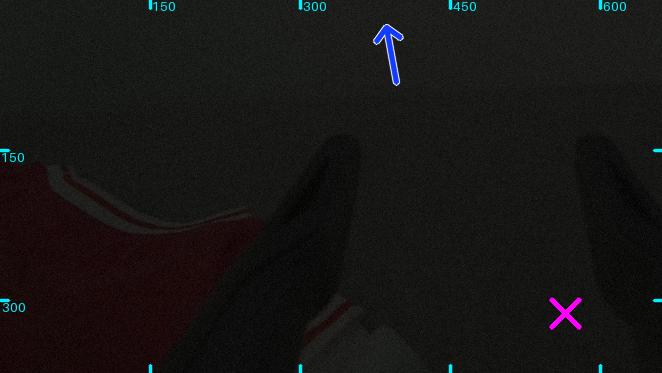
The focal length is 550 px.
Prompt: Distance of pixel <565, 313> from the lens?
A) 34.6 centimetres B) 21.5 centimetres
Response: B

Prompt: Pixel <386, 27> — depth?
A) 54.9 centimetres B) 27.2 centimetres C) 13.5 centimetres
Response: A

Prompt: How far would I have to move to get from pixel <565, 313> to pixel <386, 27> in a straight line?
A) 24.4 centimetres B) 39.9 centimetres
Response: B

